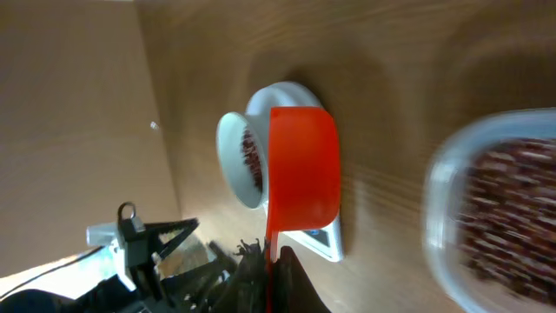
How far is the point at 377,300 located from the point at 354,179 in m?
0.146

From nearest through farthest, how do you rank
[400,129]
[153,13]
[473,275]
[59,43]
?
[473,275]
[400,129]
[153,13]
[59,43]

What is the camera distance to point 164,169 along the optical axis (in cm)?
110.4

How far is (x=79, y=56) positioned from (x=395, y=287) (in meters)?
1.063

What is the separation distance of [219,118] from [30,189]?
2.492 feet

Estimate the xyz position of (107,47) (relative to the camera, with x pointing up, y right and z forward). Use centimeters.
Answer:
(35.9, -55.7, 92.5)

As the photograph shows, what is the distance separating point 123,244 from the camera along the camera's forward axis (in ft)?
0.989

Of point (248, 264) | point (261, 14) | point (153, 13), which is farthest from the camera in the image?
point (153, 13)

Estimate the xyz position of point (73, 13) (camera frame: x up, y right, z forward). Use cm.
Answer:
(44.2, -62.7, 86.5)

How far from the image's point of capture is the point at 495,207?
0.494ft

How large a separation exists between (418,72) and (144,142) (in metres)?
1.017

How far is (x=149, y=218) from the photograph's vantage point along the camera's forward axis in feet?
3.643

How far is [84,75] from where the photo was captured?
91.0 centimetres

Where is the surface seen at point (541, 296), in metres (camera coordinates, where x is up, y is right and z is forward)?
(-0.074, 0.140, 0.148)

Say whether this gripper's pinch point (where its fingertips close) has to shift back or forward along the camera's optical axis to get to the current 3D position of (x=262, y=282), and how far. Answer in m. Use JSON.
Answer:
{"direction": "back", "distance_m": 0.024}

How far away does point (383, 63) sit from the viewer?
24.8 cm

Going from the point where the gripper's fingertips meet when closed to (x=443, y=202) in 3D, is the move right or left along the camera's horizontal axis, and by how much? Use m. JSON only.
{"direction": "right", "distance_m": 0.095}

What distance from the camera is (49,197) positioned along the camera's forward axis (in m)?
0.924

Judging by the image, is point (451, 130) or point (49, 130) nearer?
point (451, 130)

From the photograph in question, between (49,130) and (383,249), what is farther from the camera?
(49,130)

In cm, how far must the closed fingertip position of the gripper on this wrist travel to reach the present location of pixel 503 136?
12.0

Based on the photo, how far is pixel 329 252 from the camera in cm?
35.1

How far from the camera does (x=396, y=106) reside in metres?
0.247

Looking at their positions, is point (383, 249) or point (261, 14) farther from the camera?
point (261, 14)

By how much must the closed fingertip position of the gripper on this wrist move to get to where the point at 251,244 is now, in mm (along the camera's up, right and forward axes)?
(-153, -51, 503)

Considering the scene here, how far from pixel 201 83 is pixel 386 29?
17.88 inches

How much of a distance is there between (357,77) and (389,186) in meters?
0.110
